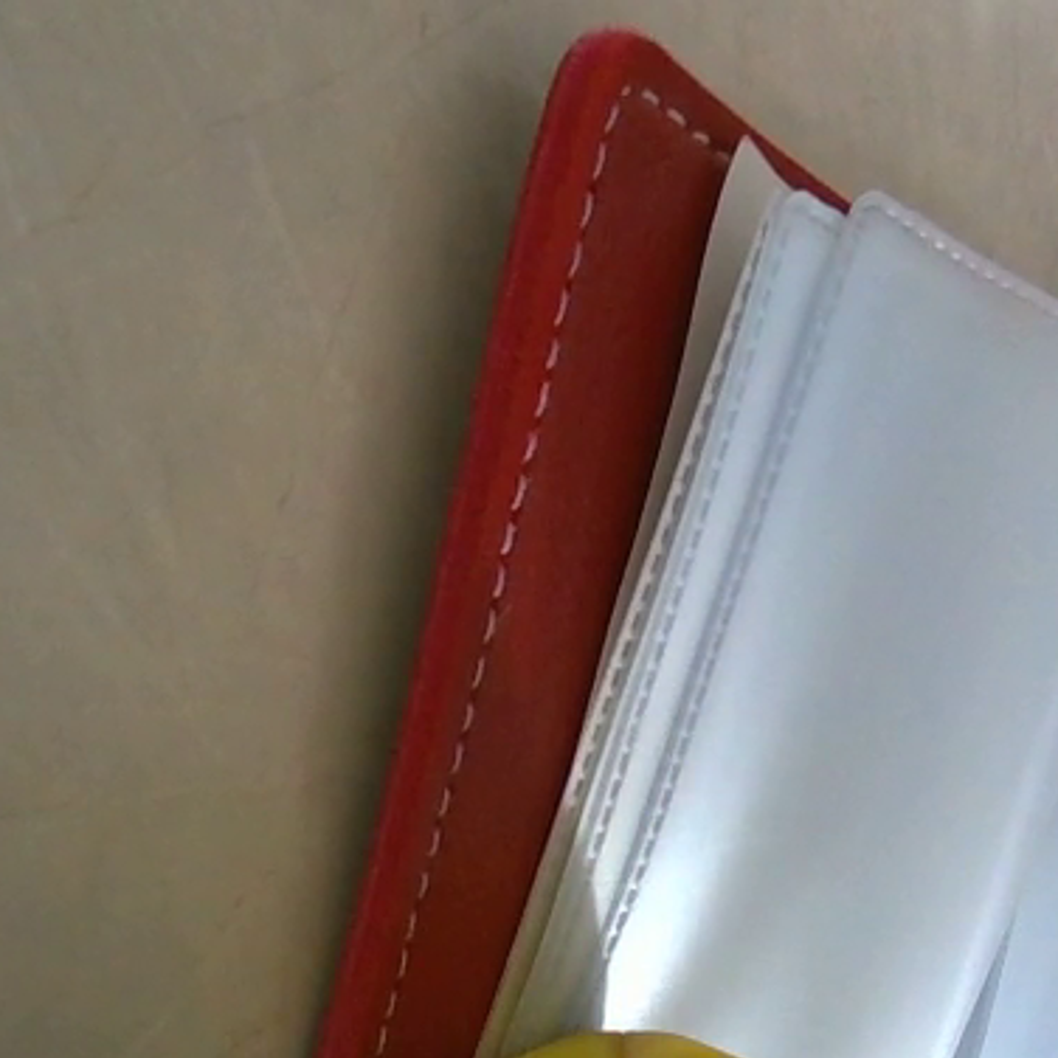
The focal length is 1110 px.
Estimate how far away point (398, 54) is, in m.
0.065
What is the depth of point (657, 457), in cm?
7.7
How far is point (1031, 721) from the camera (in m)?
0.113
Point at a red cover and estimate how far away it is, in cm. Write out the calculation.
Location: (637, 142)
Opposite edges: (335, 983), (716, 100)
Size in the image = √((716 - 335)² + (983 - 100)²) = 962 px
Actual size ≈ 6.5 cm
Distance = focal length × actual size / size in the image = 1110 × 6.5 / 962 = 7.5 cm
